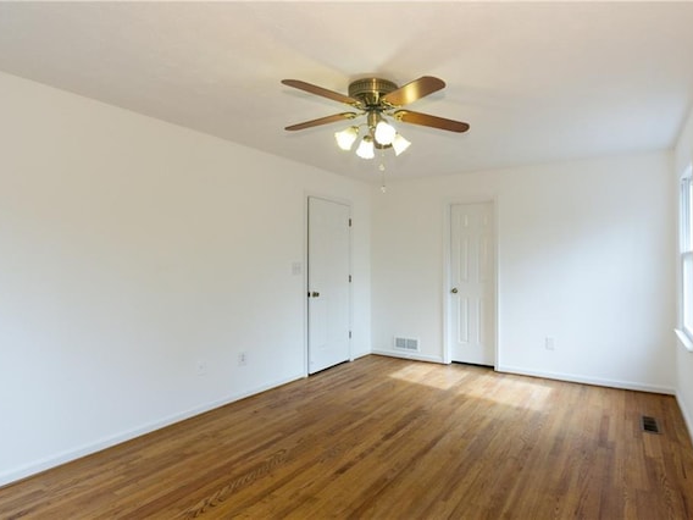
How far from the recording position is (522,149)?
395 cm

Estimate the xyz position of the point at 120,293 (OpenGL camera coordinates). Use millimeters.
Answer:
(-1621, -241, -3022)

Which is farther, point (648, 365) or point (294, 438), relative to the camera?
point (648, 365)

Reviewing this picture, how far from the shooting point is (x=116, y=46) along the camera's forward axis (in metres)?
2.13

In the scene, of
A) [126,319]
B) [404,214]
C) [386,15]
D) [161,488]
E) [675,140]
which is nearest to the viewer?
[386,15]

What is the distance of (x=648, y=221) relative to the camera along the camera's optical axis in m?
4.05

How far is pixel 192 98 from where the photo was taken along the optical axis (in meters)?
2.80

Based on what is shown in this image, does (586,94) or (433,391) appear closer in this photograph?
(586,94)

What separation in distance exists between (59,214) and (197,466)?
1845 millimetres

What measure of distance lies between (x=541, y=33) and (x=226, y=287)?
9.97 ft

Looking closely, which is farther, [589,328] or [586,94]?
[589,328]

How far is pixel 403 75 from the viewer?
237 centimetres

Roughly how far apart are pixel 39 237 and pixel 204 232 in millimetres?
1208

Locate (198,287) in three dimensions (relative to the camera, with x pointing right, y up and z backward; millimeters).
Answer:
(-1256, -233, -3564)

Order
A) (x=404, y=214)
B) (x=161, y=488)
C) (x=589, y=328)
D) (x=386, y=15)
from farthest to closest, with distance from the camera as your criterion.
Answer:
(x=404, y=214) → (x=589, y=328) → (x=161, y=488) → (x=386, y=15)

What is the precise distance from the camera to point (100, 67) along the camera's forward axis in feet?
7.76

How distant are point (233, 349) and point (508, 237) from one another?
3.23m

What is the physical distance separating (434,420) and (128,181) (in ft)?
9.88

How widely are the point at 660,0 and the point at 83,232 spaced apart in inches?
132

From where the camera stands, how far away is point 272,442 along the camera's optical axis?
10.0 ft

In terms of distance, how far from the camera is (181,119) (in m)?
3.22

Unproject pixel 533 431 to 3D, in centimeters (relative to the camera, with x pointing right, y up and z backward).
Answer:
(144, -132, -319)

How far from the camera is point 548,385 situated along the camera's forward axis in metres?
4.34
